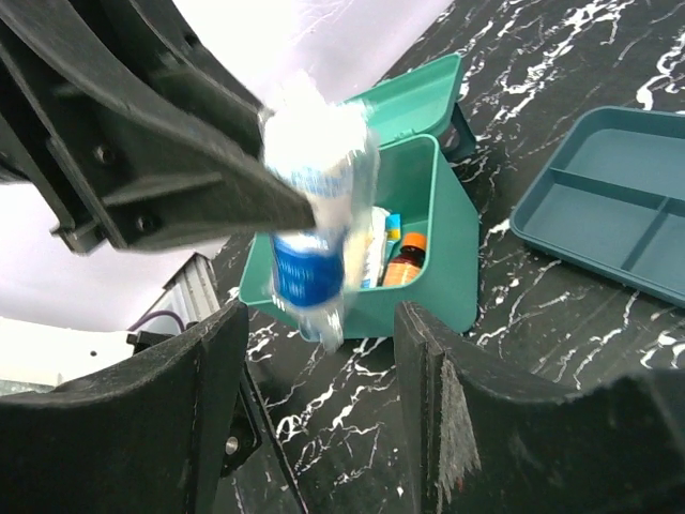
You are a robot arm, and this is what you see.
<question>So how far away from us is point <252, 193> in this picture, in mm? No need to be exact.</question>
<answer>Approx. 148 mm.</answer>
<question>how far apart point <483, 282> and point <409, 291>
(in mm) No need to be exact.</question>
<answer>Approx. 129 mm.</answer>
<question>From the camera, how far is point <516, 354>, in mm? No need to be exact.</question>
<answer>Approx. 369 mm.</answer>
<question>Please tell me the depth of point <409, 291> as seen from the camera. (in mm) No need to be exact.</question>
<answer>Approx. 327 mm.</answer>
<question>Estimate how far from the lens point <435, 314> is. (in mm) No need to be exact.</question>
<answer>Approx. 361 mm.</answer>
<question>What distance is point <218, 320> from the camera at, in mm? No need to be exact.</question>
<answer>Approx. 117 mm.</answer>
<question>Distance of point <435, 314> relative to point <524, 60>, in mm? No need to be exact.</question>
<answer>Approx. 377 mm.</answer>
